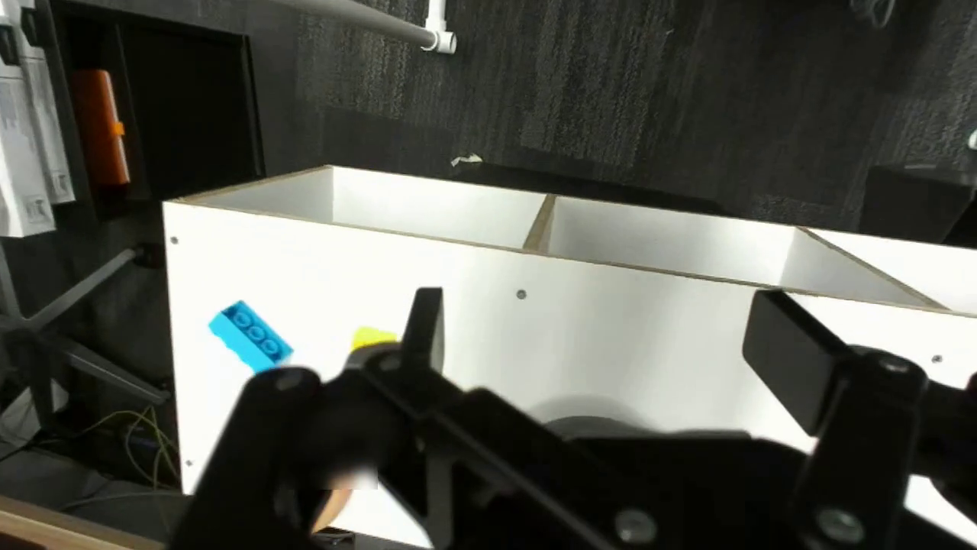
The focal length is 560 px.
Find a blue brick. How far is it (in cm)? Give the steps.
Pixel: (251, 334)
Edge pixels: (235, 353), (265, 322)
Apparent size = sqrt((265 - 235)**2 + (353 - 322)**2) = 43 px
True size ~ 3.4 cm
Distance from the camera = focal length * true size / apparent size = 560 * 3.4 / 43 = 44.3 cm
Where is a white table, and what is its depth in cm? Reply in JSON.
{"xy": [474, 282], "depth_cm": 44.0}
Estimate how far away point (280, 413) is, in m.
0.097
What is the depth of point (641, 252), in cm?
71.0
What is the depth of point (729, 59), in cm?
108.8
